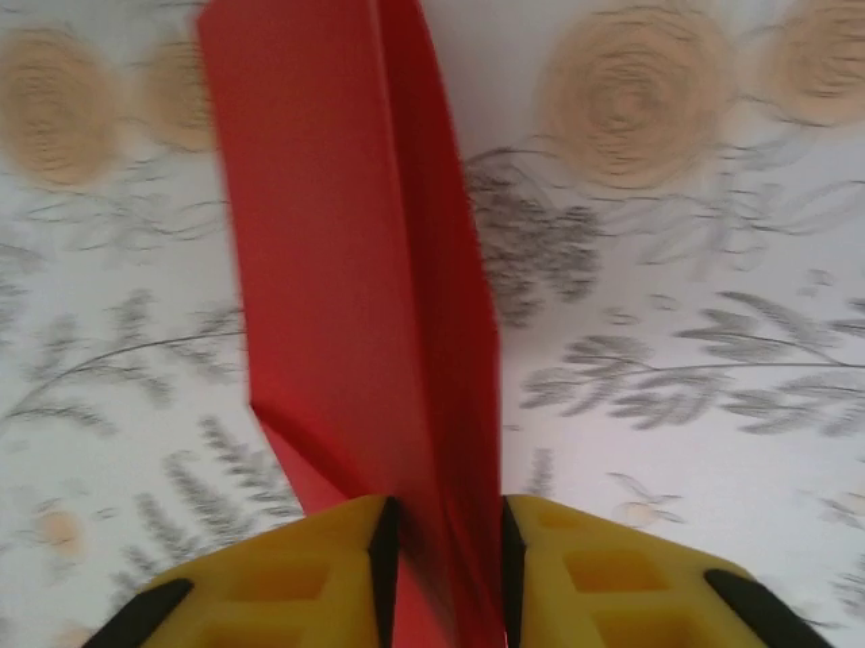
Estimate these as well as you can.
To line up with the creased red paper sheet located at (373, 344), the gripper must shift left.
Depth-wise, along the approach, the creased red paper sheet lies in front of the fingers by 1.7 inches.
